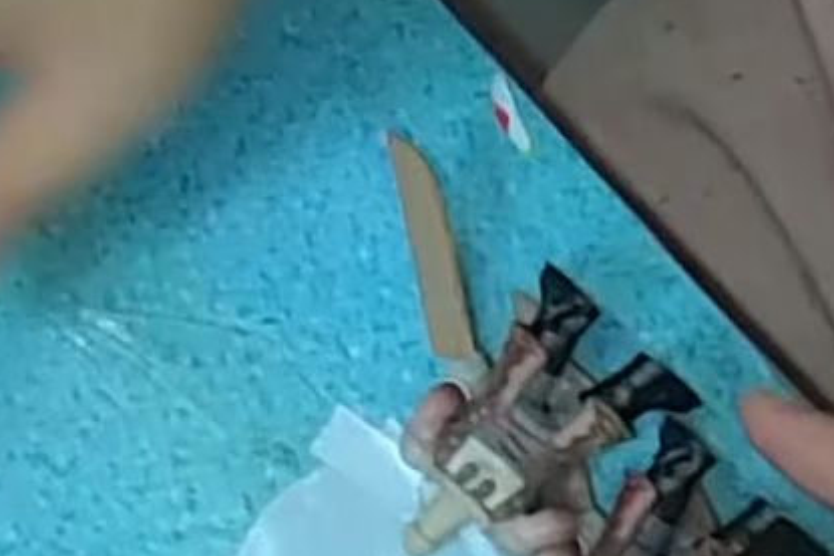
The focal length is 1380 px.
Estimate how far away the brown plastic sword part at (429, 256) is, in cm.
28.1
